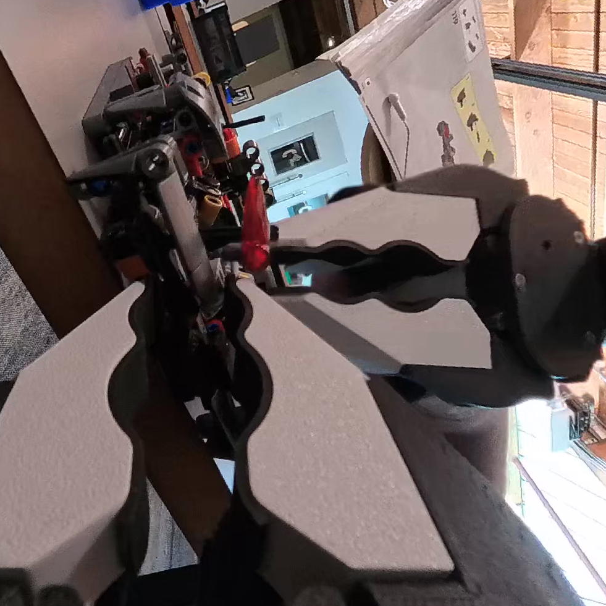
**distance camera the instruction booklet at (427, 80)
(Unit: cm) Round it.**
The instruction booklet at (427, 80) sits about 53 centimeters away.

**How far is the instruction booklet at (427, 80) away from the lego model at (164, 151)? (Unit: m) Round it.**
approx 0.46 meters

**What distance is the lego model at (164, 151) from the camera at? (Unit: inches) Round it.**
About 5 inches.

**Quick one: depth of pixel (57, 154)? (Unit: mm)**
Close to 138 millimeters.

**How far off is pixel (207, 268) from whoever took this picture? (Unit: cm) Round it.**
The depth is 13 centimeters.

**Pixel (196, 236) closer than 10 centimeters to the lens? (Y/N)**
N

